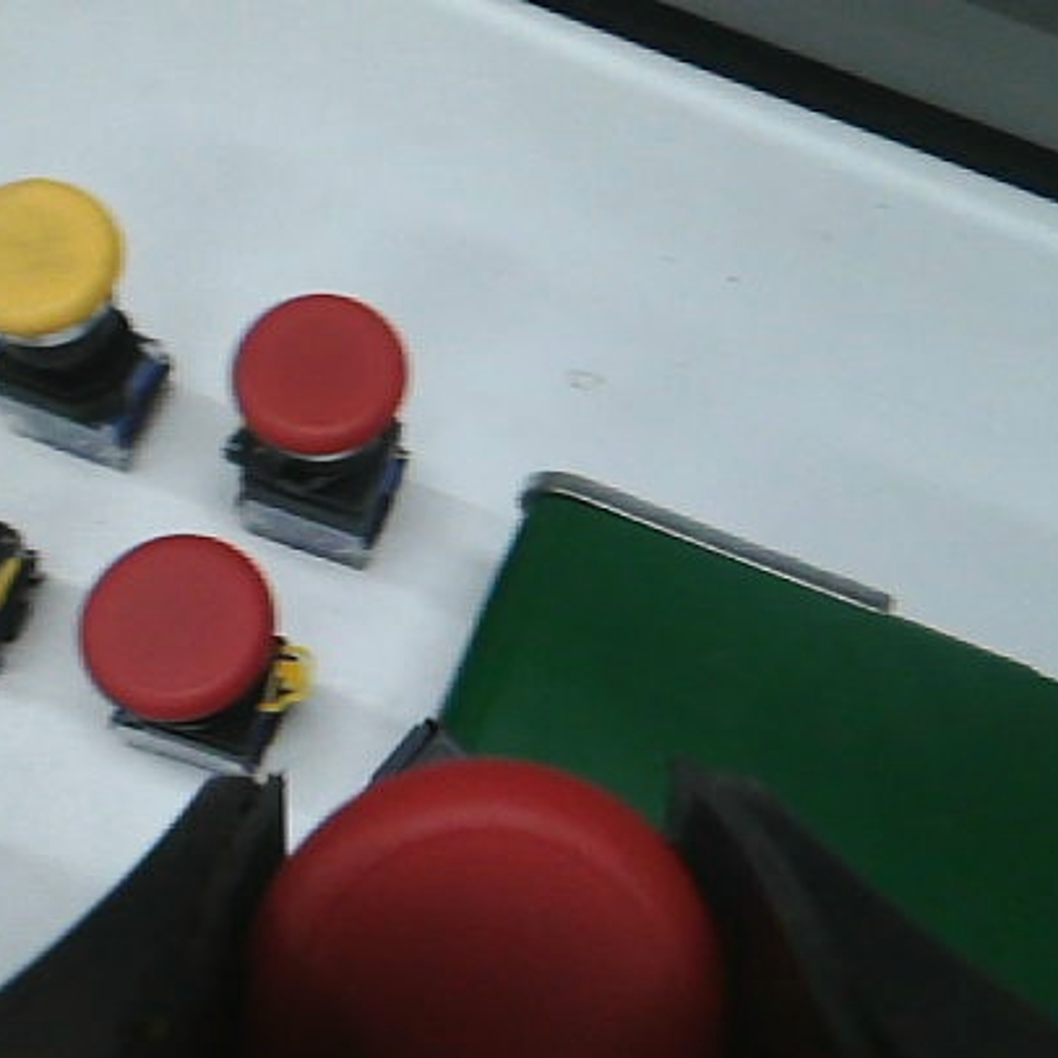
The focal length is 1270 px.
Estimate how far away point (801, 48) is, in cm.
39.2
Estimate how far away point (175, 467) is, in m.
0.340
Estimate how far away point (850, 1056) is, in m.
0.078
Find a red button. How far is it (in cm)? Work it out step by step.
Pixel: (181, 613)
Edges: (82, 628), (272, 628)
Size in the image = 272 − 82 = 190 px
Actual size ≈ 3.6 cm
Depth = focal length × actual size ÷ size in the image = 1270 × 3.6 ÷ 190 = 24.1 cm
